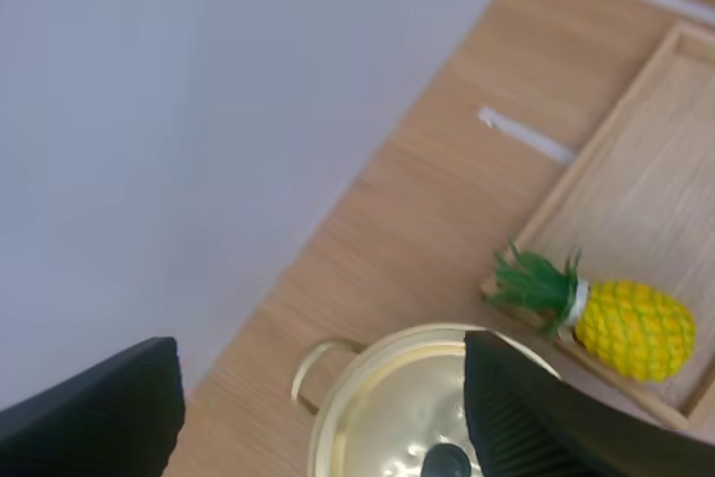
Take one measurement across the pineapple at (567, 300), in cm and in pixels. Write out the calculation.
True span ≈ 12.1 cm
Opposite edges: (497, 268), (689, 355)
Apparent span = √((689 − 497)² + (355 − 268)²) = 211 px
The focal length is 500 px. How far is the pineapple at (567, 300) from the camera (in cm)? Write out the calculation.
Distance from the camera = focal length × true span ÷ apparent span = 500 × 12.1 ÷ 211 = 28.7 cm
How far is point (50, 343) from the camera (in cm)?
26.2
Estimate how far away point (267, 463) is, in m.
0.386
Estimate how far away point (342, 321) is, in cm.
40.4
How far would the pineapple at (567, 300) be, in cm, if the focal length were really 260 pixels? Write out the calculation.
Distance from the camera = focal length × true span ÷ apparent span = 260 × 12.1 ÷ 211 = 14.9 cm
